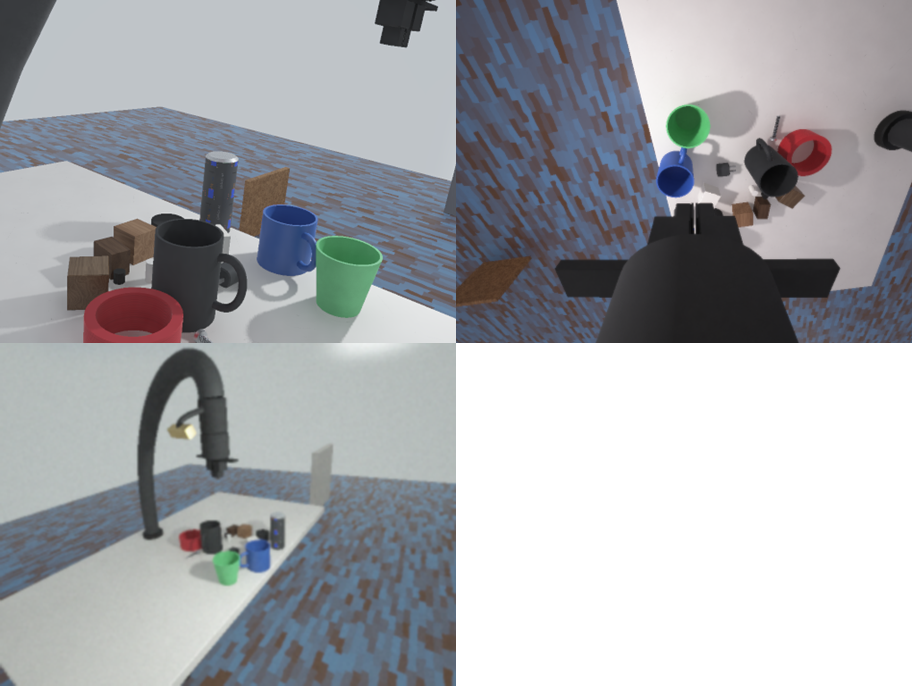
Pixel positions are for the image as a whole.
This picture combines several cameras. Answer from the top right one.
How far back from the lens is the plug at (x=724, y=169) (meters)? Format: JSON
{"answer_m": 0.470}

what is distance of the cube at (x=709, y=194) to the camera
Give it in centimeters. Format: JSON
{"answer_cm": 48.5}

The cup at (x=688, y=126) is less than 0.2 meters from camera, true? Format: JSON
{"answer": false}

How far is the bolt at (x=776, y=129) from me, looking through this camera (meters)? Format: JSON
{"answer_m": 0.442}

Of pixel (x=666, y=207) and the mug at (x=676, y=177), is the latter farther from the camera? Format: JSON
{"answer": false}

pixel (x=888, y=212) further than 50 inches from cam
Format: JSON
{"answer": false}

